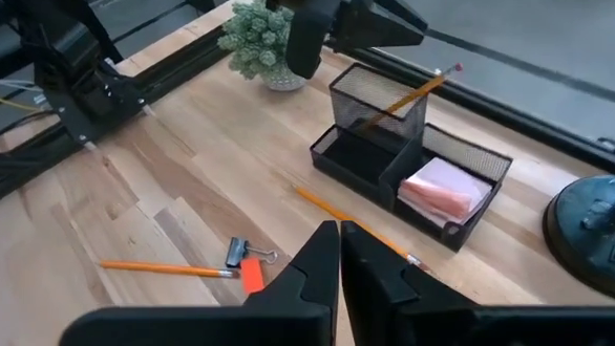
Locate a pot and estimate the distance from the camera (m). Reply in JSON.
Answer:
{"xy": [283, 81], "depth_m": 0.517}

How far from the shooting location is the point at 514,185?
15.49 inches

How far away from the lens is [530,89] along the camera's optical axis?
1.655m

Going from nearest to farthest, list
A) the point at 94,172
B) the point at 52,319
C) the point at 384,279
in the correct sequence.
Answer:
the point at 384,279 → the point at 52,319 → the point at 94,172

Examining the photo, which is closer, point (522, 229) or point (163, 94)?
point (522, 229)

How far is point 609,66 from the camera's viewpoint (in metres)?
1.675

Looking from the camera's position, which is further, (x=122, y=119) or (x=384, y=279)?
(x=122, y=119)

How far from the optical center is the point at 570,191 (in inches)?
13.62

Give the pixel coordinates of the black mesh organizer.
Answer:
(409, 157)

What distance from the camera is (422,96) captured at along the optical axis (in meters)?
0.364

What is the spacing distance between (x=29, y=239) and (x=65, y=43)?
26.6 centimetres

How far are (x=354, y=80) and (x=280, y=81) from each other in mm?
153

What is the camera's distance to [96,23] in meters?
0.769

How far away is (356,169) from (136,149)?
34.4 centimetres

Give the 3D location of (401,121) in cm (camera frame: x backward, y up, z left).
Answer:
(-36.4, 5.6, -10.1)

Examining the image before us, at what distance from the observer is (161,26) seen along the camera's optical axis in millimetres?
2373

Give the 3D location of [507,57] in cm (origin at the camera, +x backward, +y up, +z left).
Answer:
(-181.4, 62.6, -107.8)

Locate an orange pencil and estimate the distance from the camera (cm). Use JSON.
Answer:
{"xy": [409, 95], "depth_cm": 37.3}

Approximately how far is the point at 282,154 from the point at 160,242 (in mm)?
194

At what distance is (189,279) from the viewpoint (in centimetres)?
38.5
